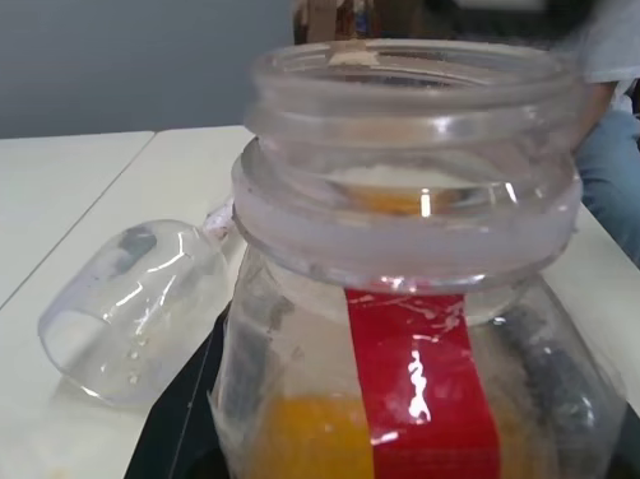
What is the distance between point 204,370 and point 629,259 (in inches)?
12.84

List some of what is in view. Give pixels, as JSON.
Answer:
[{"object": "clear bottle", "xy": [417, 371]}, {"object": "wine glass", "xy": [138, 311]}]

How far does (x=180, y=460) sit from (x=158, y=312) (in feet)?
0.679

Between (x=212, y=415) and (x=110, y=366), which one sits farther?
(x=110, y=366)

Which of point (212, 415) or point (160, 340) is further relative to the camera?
point (160, 340)

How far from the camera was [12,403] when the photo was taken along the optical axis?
24.7 centimetres

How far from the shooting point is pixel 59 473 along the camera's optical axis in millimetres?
211

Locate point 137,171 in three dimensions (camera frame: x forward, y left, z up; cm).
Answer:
(50.9, 18.3, 6.8)

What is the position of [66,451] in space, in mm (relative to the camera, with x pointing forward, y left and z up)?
(220, 112, -95)

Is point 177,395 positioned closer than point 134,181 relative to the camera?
Yes

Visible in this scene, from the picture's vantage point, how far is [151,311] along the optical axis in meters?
0.253

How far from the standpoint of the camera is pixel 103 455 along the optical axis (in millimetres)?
217

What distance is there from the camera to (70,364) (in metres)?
0.230

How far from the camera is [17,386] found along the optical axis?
25.7cm

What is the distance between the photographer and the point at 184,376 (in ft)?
0.237

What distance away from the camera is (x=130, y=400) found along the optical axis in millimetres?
242

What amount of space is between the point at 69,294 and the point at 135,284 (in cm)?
3.0
